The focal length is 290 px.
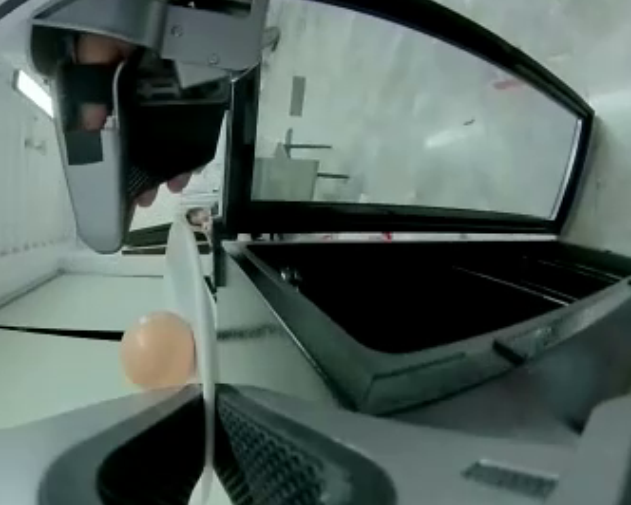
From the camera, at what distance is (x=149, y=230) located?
10.207 feet

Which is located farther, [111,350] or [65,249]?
[65,249]

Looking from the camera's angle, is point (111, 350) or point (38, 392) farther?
point (111, 350)

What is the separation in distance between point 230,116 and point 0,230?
3.131 meters

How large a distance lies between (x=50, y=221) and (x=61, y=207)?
42.4 centimetres

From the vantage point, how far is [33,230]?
228.5 cm

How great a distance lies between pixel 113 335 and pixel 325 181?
1659 millimetres

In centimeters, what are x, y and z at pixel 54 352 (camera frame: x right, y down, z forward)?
(-130.7, 56.1, 103.5)

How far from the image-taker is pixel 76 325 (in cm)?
138.9

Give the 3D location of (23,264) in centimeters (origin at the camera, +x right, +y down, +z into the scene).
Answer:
(-274.5, 14.6, 181.4)

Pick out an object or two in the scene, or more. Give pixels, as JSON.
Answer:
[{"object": "egg", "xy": [158, 350]}]

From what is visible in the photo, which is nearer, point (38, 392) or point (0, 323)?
point (38, 392)

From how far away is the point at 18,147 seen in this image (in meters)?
1.846

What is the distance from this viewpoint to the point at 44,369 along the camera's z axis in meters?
0.882

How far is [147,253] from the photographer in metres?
3.088

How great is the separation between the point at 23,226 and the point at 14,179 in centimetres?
58.5

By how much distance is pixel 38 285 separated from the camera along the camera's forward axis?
1925 millimetres

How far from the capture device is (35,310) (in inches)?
55.64
